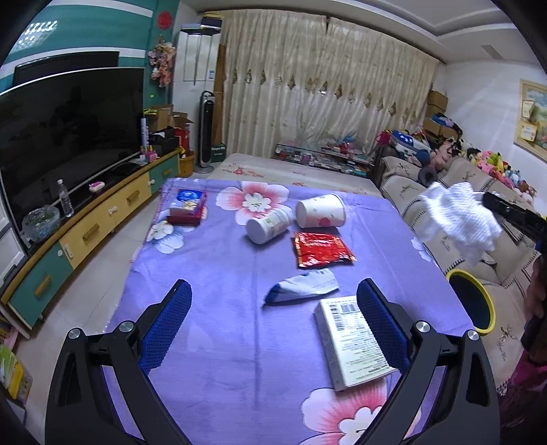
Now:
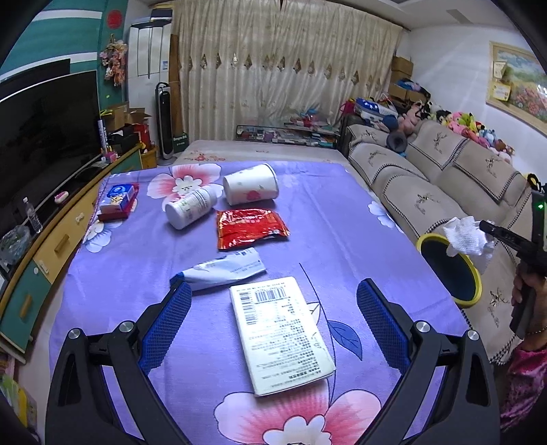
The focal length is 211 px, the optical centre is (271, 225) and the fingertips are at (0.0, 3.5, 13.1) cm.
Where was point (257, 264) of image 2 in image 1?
[332, 282]
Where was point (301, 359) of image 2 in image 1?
[376, 357]
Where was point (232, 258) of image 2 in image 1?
[314, 276]
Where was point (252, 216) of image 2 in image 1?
[323, 240]
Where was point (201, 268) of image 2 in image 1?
[291, 282]
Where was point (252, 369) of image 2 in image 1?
[341, 366]
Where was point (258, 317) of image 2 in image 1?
[344, 324]
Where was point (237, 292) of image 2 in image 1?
[327, 304]
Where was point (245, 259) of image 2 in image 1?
[324, 277]
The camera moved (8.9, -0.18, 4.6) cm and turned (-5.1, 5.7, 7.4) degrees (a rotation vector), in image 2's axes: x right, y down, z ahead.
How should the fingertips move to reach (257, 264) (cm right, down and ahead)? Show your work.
Match in image 1: (332, 282)
Lens distortion: too large to triangulate
Depth: about 26.8 cm
Right of the camera = (x - centre x) * depth / focal length = (257 - 271) * 26.8 / 211 = -1.8 cm
Down from the camera = (y - centre y) * depth / focal length = (264 - 225) * 26.8 / 211 = 5.0 cm
Offset = (right, down, depth) - fingertips = (-1.8, 5.0, 26.8) - (0.0, 3.5, 13.1) = (-1.8, 1.5, 13.7) cm
Between the fingers? no
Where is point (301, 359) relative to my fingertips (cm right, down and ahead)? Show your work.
Match in image 1: (376, 357)
Lens distortion: too large to triangulate
Depth: about 15.7 cm
Right of the camera: about 2.6 cm
Down from the camera: about 11.7 cm
Offset = (right, down, depth) - fingertips = (2.6, 11.7, 15.7) - (0.0, 3.5, 13.1) = (2.6, 8.2, 2.6) cm
Between the fingers? no
